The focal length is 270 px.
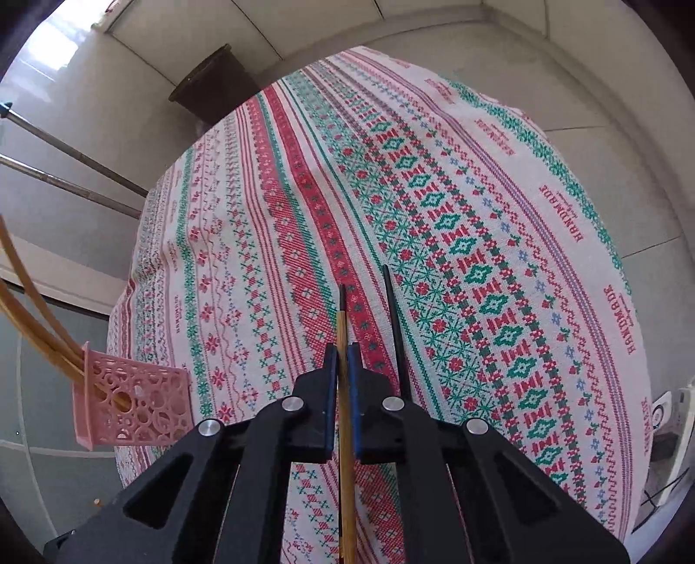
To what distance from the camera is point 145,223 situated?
0.334 metres

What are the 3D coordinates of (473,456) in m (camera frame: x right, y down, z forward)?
(0.036, 0.047, 0.056)

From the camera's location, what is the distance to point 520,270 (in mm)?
118

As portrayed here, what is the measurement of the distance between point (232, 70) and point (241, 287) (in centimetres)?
77.8

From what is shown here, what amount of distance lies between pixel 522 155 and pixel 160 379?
315 millimetres

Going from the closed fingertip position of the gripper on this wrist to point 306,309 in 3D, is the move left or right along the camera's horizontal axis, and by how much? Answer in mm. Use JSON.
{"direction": "left", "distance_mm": 23}

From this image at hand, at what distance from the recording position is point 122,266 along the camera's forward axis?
0.425 metres

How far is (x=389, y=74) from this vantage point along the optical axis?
193 mm

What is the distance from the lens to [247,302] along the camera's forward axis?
188 millimetres

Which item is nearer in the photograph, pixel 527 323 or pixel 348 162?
pixel 527 323

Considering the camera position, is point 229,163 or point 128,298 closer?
point 229,163

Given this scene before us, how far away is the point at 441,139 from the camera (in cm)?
15.6

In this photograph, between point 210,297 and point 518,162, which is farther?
point 210,297

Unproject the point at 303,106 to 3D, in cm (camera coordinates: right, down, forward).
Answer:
(-4.0, -18.1, 22.4)

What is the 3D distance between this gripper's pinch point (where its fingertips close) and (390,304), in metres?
0.038

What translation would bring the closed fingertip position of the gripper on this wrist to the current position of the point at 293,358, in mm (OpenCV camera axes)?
(-31, 7, 28)

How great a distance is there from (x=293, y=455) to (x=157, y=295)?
0.278 meters

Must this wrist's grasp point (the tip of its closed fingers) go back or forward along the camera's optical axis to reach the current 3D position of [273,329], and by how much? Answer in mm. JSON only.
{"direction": "forward", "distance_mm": 43}

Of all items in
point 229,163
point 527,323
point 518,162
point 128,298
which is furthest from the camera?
point 128,298

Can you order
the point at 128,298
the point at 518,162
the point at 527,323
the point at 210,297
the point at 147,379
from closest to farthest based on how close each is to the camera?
the point at 527,323 → the point at 518,162 → the point at 147,379 → the point at 210,297 → the point at 128,298

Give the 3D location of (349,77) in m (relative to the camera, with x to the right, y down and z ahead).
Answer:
(0.006, -0.220, 0.217)

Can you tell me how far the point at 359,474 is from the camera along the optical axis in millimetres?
122

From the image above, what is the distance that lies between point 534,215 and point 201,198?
29.6 cm

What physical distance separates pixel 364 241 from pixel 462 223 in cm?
6.0

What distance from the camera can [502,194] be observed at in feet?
0.432

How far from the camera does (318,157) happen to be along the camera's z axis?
0.183 metres

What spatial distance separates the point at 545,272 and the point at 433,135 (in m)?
0.117
